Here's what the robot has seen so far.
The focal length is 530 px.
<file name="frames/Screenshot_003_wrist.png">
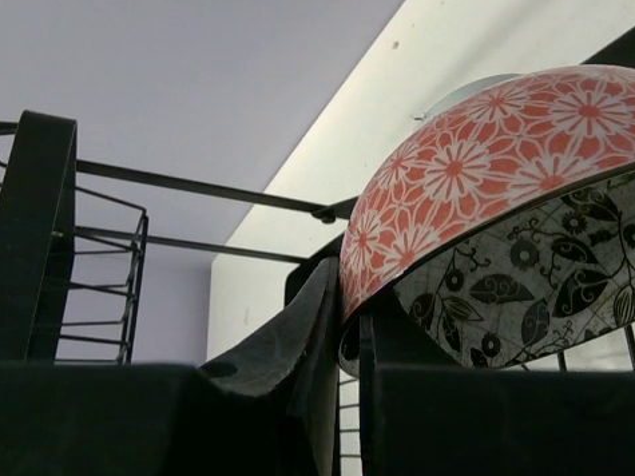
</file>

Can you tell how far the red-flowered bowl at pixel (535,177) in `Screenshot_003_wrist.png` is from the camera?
9.0 cm

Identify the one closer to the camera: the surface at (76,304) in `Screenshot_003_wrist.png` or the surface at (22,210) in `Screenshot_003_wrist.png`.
the surface at (22,210) in `Screenshot_003_wrist.png`

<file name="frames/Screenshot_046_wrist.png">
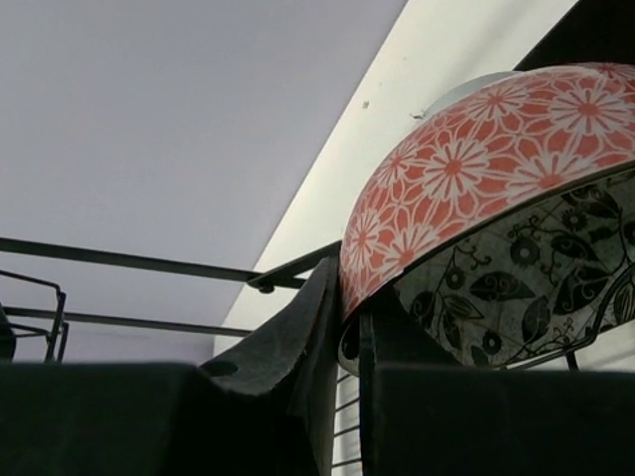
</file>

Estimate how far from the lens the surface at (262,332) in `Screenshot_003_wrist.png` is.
9.6 cm

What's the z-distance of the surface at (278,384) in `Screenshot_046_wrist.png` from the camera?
6.6 cm

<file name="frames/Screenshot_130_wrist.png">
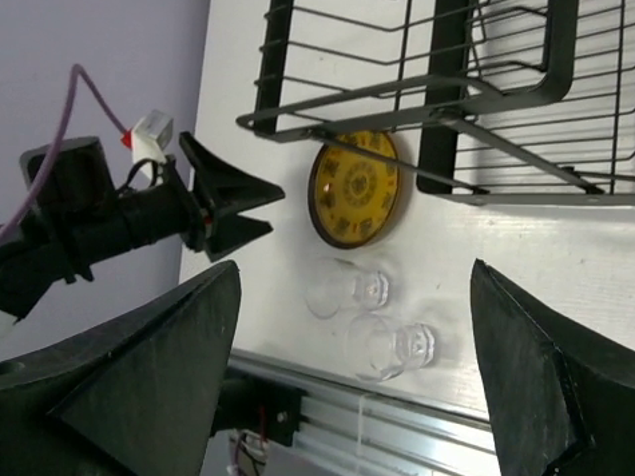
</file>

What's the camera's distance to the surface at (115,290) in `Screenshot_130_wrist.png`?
91.9 cm

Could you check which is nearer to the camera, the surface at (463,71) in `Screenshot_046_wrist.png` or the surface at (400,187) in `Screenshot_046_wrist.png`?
the surface at (400,187) in `Screenshot_046_wrist.png`

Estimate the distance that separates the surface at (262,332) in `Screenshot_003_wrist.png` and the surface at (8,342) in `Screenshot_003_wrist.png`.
12.1 cm

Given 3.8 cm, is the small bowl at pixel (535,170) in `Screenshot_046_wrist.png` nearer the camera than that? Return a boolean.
false

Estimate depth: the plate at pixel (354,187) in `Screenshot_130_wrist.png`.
62.0 cm

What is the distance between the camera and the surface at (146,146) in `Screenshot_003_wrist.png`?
69.0 cm

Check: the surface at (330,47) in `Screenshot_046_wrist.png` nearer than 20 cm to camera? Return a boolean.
false

